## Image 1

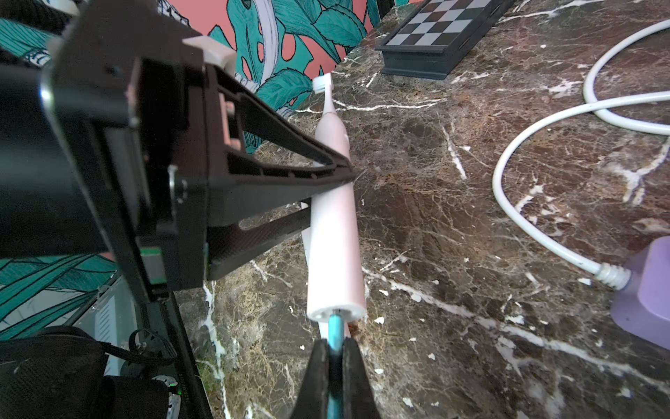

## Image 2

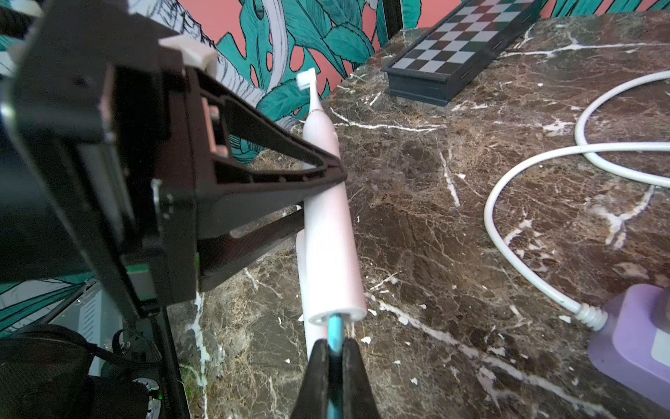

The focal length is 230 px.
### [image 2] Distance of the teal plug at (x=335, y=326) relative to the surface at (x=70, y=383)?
9.2in

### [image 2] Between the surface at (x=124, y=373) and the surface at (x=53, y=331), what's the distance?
3.7in

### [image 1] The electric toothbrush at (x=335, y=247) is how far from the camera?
4.1in

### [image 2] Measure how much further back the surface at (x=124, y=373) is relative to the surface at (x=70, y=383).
2.8in

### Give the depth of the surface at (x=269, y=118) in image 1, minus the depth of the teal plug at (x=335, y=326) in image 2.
0.9in

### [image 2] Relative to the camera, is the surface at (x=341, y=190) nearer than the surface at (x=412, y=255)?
yes

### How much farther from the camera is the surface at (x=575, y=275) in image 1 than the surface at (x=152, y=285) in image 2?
3.1in

